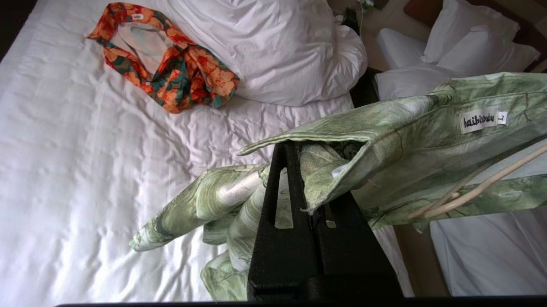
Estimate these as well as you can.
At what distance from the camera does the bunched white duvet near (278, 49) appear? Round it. 91 cm.
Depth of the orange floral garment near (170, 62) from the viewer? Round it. 80 cm.
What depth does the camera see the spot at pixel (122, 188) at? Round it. 66 cm.
